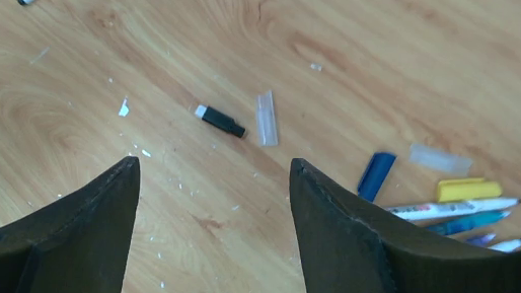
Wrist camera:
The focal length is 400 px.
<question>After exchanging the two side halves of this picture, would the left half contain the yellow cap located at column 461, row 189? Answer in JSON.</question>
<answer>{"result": "yes"}</answer>
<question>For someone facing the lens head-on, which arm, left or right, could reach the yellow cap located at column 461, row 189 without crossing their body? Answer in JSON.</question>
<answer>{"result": "left"}</answer>
